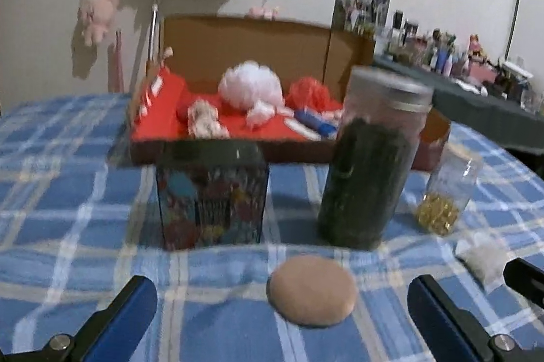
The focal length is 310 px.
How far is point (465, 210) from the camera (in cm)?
29.4
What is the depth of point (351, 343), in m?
0.156
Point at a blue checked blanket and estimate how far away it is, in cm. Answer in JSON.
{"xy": [25, 232], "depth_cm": 17.5}
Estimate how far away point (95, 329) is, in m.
0.069
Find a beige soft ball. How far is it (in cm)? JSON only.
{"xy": [312, 291], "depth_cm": 17.9}
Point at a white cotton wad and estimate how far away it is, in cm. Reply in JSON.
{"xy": [245, 84], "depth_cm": 38.6}
